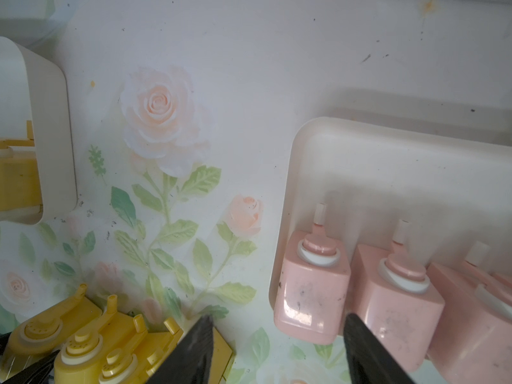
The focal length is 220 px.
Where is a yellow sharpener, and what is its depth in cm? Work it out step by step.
Position in the image: (39, 335)
Edge pixels: (32, 317), (53, 349)
Size in the image = sqrt((53 - 32)**2 + (349 - 317)**2) = 38 px
True size ~ 4.6 cm
Depth = focal length * true size / size in the image = 220 * 4.6 / 38 = 26.6 cm
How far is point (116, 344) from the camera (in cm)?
26.2
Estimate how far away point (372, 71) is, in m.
0.20
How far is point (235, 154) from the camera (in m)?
0.24
